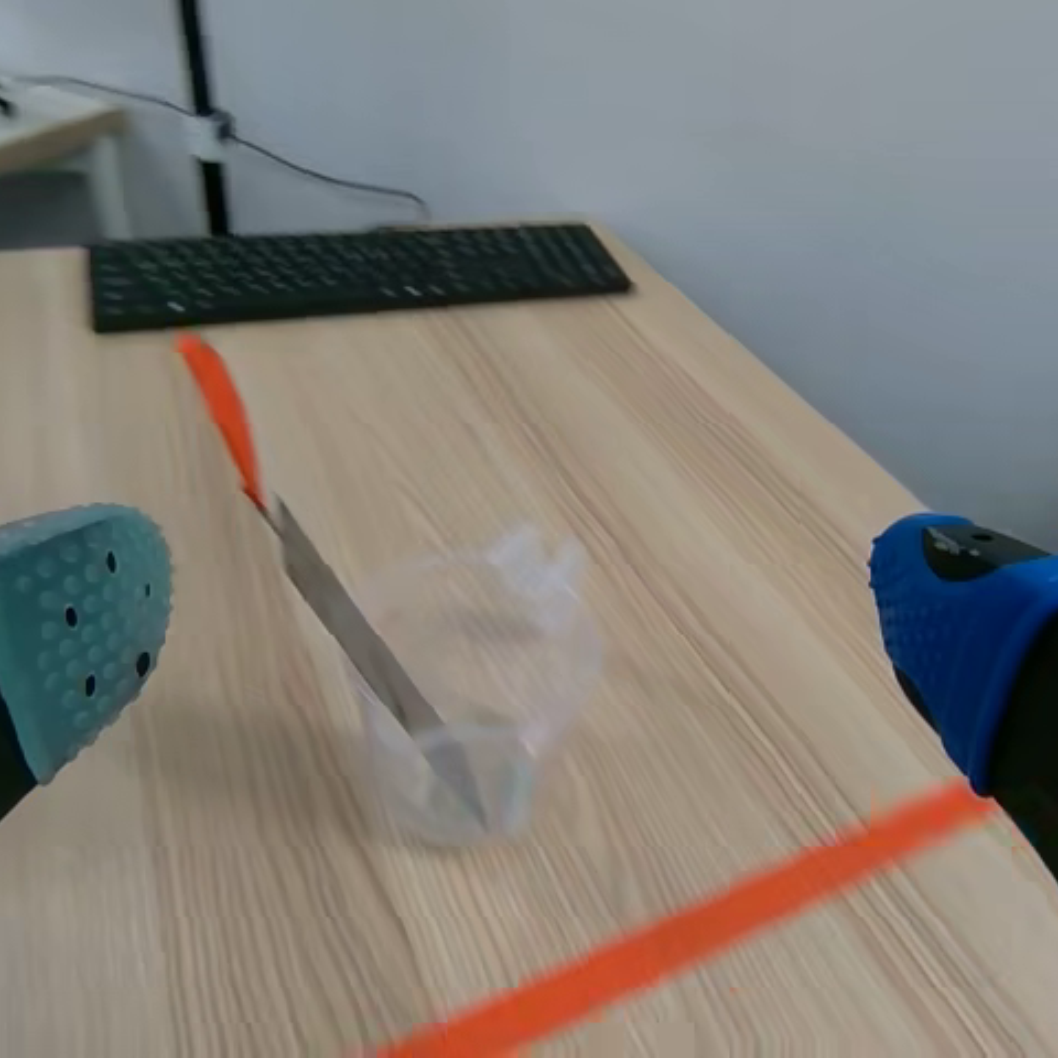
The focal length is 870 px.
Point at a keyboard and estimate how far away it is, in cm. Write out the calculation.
Position in the image: (358, 270)
Endpoints: (91, 288), (608, 251)
Span in the image = √((608 − 91)² + (288 − 251)²) = 518 px
Physical span ≈ 41.2 cm
Depth = focal length × physical span / span in the image = 870 × 41.2 / 518 = 69.2 cm
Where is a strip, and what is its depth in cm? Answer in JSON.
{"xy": [699, 935], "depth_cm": 33.1}
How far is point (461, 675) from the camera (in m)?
0.410
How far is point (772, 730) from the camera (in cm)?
41.2
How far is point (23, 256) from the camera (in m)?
0.651
